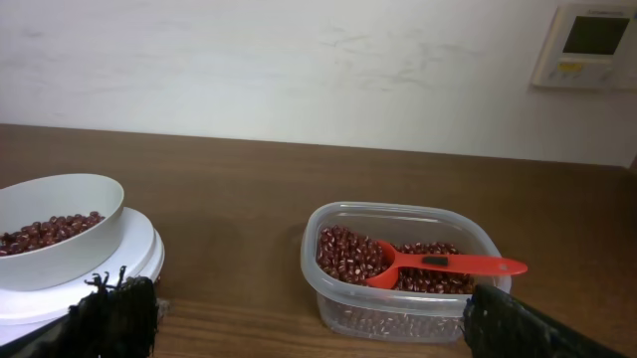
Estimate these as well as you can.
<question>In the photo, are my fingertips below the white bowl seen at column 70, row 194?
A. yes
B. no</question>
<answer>A. yes</answer>
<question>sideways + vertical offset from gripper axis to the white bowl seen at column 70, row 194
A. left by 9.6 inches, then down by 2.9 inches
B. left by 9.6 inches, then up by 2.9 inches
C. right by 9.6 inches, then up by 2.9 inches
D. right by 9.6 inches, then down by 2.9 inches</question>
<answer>A. left by 9.6 inches, then down by 2.9 inches</answer>
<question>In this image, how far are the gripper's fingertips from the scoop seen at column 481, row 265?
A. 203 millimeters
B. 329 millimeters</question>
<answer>A. 203 millimeters</answer>
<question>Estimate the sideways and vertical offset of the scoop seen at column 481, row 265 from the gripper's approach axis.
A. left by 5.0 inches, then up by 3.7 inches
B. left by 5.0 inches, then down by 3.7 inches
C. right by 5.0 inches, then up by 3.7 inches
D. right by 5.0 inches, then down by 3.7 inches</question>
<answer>D. right by 5.0 inches, then down by 3.7 inches</answer>
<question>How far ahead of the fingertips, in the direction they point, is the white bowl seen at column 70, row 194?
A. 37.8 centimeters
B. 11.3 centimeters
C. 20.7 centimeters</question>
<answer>C. 20.7 centimeters</answer>
